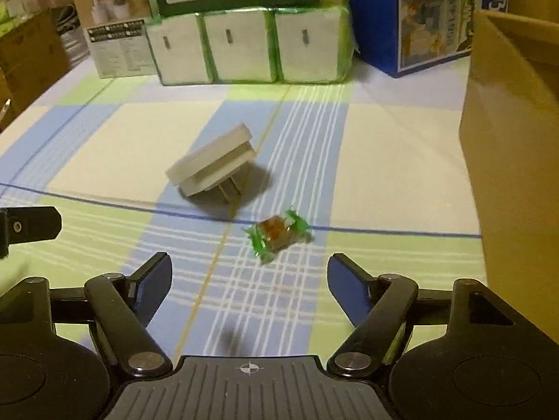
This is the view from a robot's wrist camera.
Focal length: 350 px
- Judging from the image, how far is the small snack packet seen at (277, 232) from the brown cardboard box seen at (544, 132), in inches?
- I get 7.0 inches.
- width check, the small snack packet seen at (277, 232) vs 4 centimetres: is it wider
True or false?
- false
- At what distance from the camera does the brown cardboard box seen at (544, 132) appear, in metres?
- I'd say 0.123 metres.
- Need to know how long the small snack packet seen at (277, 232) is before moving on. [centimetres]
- Roughly 4.1 centimetres.
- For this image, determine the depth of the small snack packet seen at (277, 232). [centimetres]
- The camera is 24.0 centimetres from the small snack packet seen at (277, 232).
